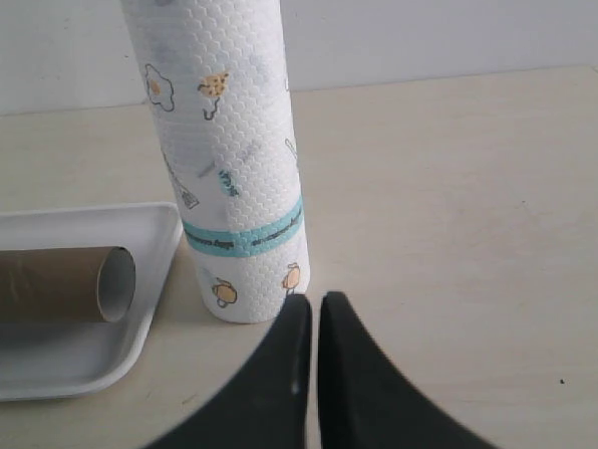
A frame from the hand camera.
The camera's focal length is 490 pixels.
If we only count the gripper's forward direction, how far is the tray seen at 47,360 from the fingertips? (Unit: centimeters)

Close to 17.7 centimeters.

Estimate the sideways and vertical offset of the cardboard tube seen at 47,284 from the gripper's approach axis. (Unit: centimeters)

Shift 17.4 centimeters to the left and 9.5 centimeters down.

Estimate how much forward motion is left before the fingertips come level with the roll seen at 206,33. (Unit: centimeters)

Roughly 14.8 centimeters ahead of the tips.

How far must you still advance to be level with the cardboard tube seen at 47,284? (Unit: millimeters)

Close to 184 millimeters.

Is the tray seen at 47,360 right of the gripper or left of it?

From what I can see, left.

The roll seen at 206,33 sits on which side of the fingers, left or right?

I'd say left.

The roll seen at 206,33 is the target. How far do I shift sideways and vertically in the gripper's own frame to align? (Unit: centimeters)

The in-plane displacement from the gripper axis to the roll seen at 206,33 amounts to 5.2 centimeters to the left and 6.2 centimeters up.

